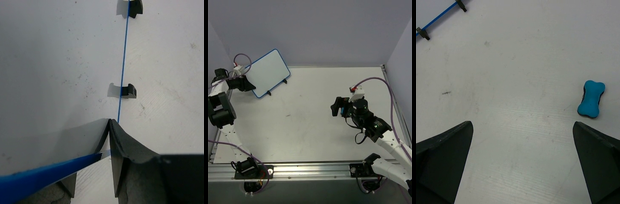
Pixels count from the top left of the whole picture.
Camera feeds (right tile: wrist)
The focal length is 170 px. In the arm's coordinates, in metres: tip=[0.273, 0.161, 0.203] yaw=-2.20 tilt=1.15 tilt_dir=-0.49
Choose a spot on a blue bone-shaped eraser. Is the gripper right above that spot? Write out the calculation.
Blue bone-shaped eraser: pixel (591, 98)
Where the gripper would land: (550, 136)
Gap right in the picture ≈ 0.084 m
Gap up in the picture ≈ 0.067 m
Picture right, in the arm's axes = (cos(yaw), sin(yaw)) = (cos(-2.20), sin(-2.20)) = (-0.589, -0.808)
Picture up, in the arm's axes = (-sin(yaw), cos(yaw)) = (0.808, -0.589)
Move = gap right × picture right + gap up × picture up = 0.084 × (-0.589, -0.808) + 0.067 × (0.808, -0.589) = (0.005, -0.107) m
Goal = tip + move = (0.273, 0.161) + (0.005, -0.107) = (0.278, 0.054) m
Distance to move = √(0.005² + (-0.107)²) = 0.107 m
Lined up (within 0.02 m)? 0.107 ≥ 0.02, so no
